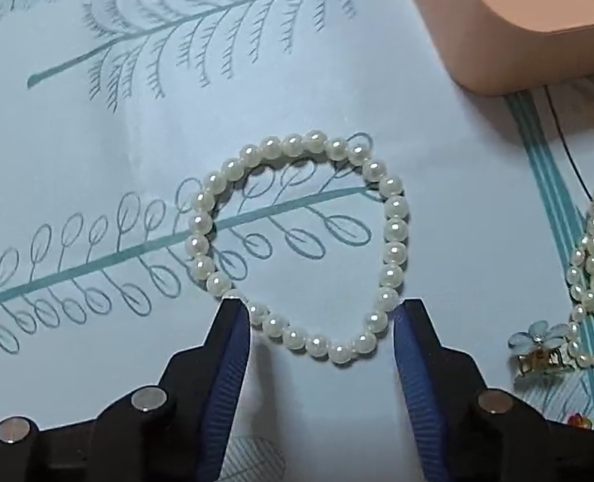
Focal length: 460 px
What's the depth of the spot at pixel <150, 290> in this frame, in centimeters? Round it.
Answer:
15
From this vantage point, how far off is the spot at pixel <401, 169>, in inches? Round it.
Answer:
6
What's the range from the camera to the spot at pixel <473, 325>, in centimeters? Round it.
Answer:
14
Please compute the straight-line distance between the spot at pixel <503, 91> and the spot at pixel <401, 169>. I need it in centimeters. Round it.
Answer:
5
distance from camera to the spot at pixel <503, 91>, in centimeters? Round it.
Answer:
15
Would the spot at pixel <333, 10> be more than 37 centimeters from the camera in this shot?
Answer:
no
